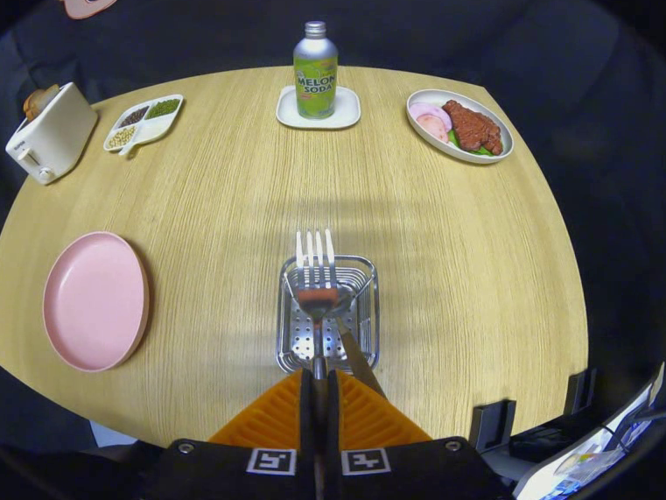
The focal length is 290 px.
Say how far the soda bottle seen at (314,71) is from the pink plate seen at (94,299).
It's about 17.7in.

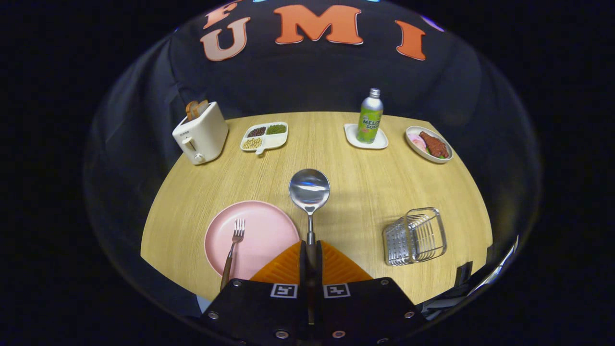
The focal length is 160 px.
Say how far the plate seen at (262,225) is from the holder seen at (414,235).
It's about 12.4in.

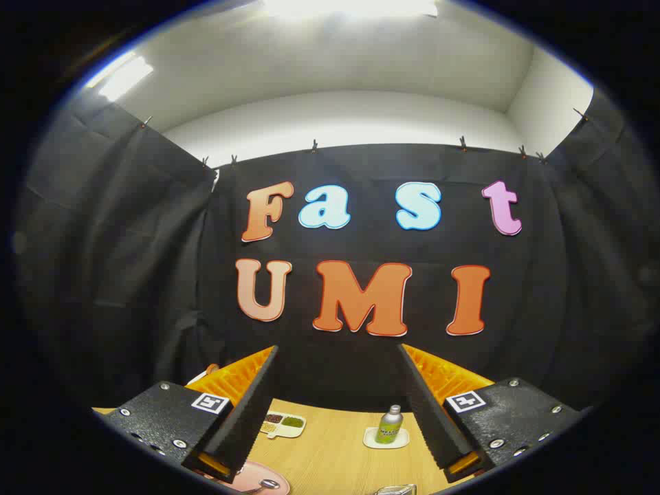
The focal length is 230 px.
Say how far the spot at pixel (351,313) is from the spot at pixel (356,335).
It's about 3.9in.

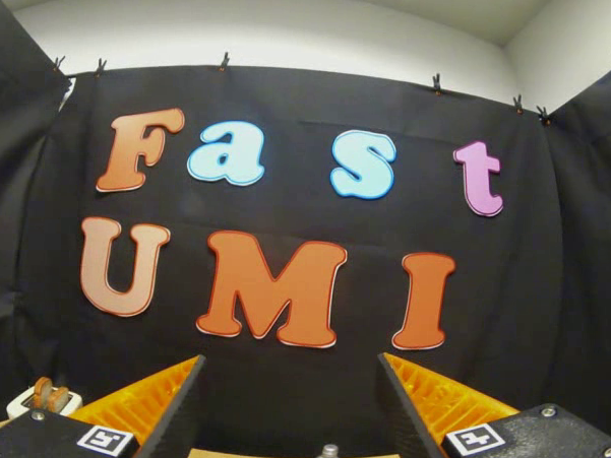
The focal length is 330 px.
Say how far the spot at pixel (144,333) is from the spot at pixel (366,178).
It's about 30.7in.

